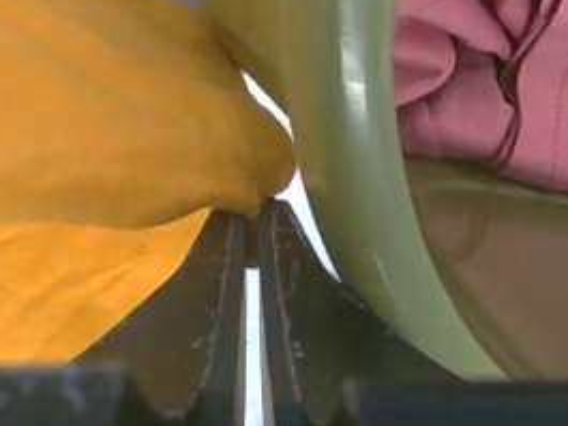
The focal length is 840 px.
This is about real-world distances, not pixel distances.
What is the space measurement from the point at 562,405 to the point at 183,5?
0.744 ft

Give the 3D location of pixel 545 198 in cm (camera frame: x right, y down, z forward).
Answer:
(7.4, -0.5, 24.1)

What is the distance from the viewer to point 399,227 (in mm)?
112

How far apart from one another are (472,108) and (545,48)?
2.4 centimetres

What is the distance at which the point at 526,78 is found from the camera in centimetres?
21.7

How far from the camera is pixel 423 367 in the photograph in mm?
83

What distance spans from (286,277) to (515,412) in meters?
0.07

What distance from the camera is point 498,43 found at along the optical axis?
0.21 metres

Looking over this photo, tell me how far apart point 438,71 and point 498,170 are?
0.117 ft

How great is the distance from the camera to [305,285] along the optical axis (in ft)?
0.34

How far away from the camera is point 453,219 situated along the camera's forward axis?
225 mm

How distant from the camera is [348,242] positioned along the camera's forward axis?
0.11m

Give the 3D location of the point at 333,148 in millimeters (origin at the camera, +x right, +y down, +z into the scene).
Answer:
(6, -8, 108)

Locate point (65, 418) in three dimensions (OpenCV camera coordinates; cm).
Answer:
(-0.9, 0.8, 3.4)

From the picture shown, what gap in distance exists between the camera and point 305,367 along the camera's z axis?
79mm

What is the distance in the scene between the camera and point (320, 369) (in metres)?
0.08
